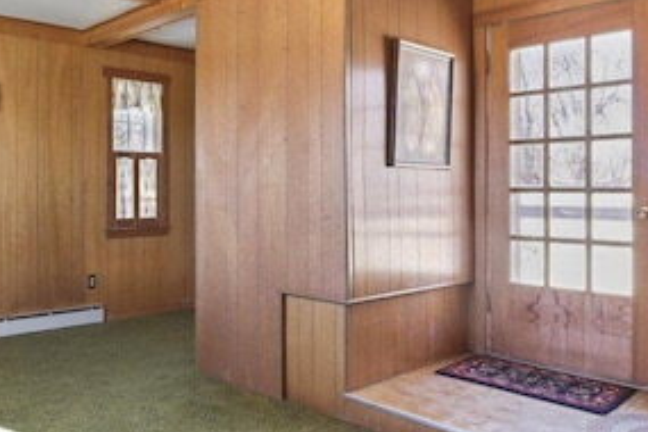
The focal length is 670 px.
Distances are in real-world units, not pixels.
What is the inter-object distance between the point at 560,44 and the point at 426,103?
81 centimetres

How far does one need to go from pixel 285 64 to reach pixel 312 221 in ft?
2.77

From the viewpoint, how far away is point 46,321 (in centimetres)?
501

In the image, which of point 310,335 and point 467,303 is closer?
point 310,335

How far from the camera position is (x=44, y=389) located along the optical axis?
11.7ft

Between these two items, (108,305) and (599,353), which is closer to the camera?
(599,353)

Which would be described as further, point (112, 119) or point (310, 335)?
point (112, 119)

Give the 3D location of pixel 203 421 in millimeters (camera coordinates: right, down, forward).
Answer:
(-593, 985, 3197)

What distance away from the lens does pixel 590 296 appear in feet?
12.5

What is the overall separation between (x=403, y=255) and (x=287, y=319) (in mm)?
702

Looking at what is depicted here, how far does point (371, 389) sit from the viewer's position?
11.1 ft

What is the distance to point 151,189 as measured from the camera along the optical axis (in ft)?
19.2

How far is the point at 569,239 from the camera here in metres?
3.90

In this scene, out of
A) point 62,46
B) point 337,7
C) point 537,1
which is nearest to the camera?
point 337,7

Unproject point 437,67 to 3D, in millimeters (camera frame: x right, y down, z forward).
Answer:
(605, -833, 3831)

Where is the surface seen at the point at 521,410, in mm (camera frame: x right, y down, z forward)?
(850, 859, 3195)

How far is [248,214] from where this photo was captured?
3745 millimetres

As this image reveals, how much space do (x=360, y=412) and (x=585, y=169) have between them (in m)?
1.79

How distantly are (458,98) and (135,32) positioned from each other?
244cm

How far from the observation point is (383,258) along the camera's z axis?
3.53 meters

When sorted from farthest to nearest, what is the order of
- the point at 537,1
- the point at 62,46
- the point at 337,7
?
1. the point at 62,46
2. the point at 537,1
3. the point at 337,7

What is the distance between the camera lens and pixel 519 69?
13.2ft

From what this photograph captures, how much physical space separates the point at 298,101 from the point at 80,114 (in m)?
2.58
